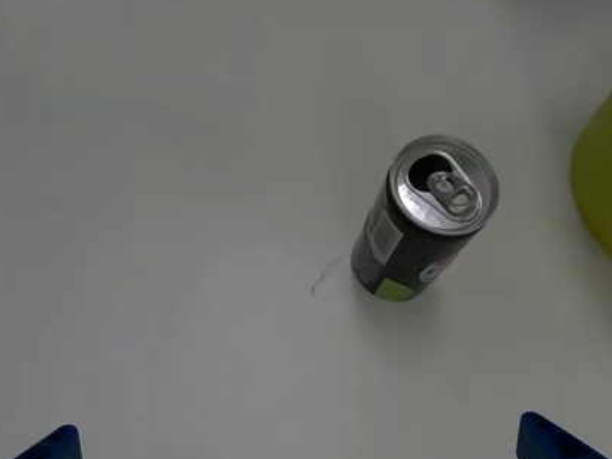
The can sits 26.5 cm from the camera.
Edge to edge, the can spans 5.0 cm.
